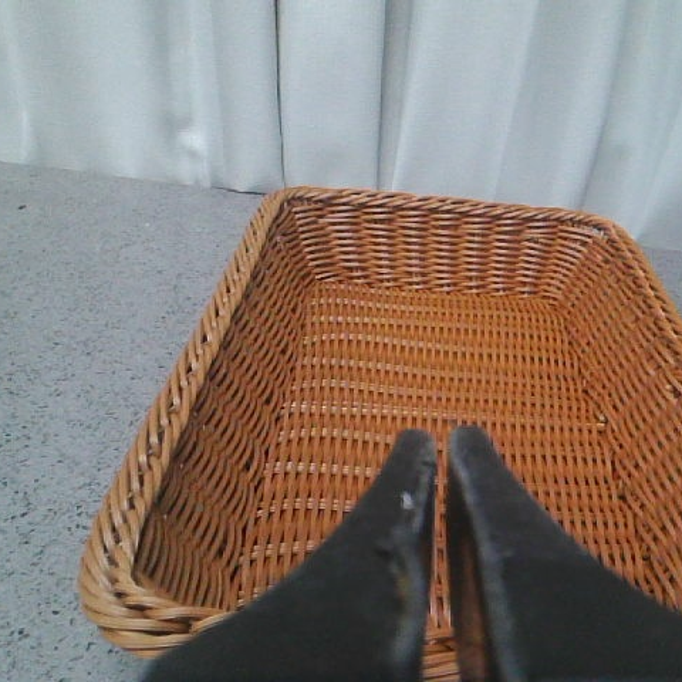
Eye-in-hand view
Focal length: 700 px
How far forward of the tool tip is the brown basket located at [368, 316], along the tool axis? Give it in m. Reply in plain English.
The remaining forward travel before the fingers are even with the brown basket located at [368, 316] is 0.317 meters.

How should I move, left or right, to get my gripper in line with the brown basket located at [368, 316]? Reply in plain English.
Relative to the end effector, the brown basket located at [368, 316] falls on the left.

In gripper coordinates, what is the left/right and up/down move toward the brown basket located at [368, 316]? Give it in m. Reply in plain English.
In gripper coordinates, pointing the fingers straight at the brown basket located at [368, 316] calls for a shift of 0.040 meters left and 0.085 meters down.

